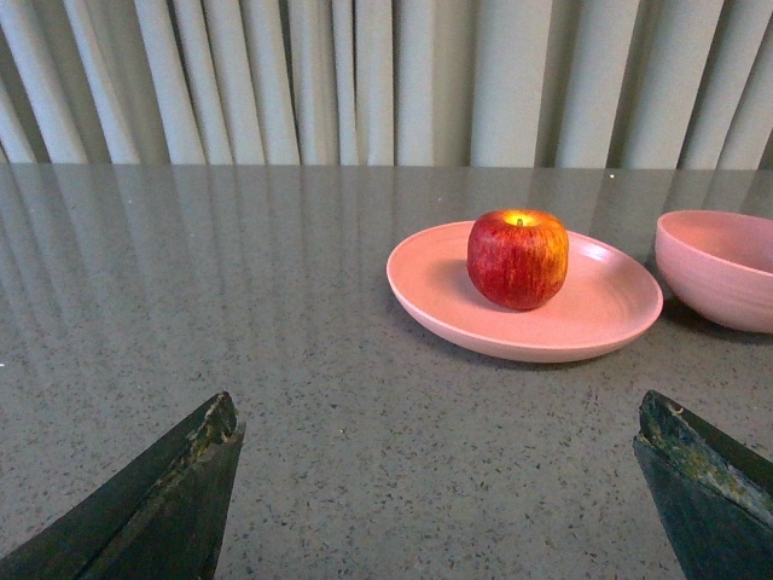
<question>The red apple — depth, in cm?</question>
<answer>about 31.4 cm</answer>
<question>Estimate the red apple's real width, not how big it looks in the image. Use cm.</question>
<answer>about 6.7 cm</answer>
<question>Which one is more distant from the lens: the deep pink bowl or the shallow pink plate?</question>
<answer>the shallow pink plate</answer>
<question>I need the actual distance from the deep pink bowl at pixel (719, 267) to the shallow pink plate at pixel (604, 308), not the on-screen one. Use cm.</question>
<answer>about 7.5 cm</answer>
